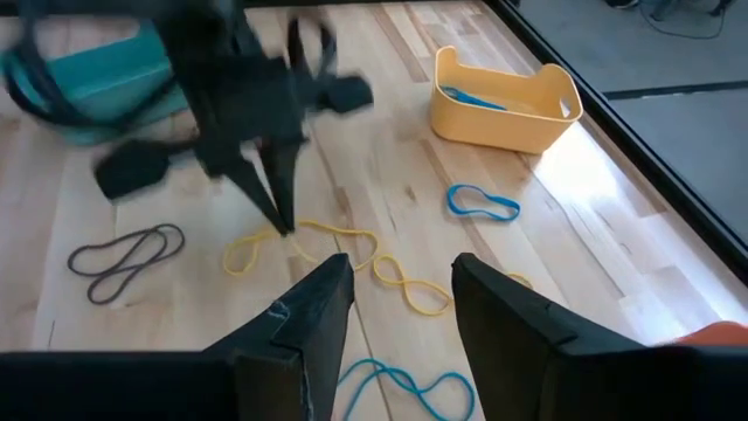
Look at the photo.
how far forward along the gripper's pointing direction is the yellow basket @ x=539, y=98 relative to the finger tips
Roughly 38 cm ahead of the tips.
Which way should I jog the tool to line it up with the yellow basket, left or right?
Going by the photo, right.
